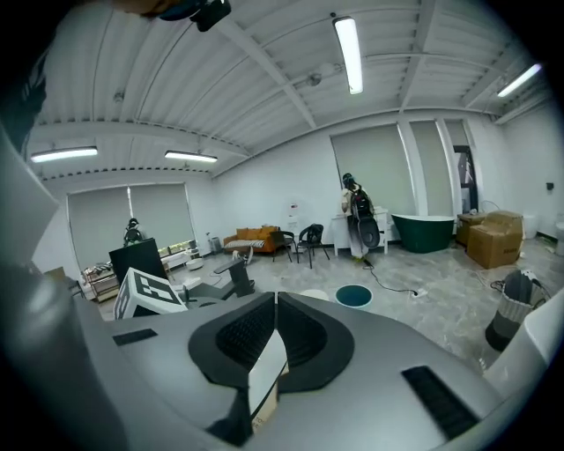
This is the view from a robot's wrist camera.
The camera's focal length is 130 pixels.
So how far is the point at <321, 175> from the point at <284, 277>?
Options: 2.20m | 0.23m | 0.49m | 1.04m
2.20m

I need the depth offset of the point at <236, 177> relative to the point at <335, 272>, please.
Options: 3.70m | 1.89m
1.89m

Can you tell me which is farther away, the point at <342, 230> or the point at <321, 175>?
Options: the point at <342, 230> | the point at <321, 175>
the point at <321, 175>

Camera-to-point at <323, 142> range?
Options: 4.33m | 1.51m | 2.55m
2.55m

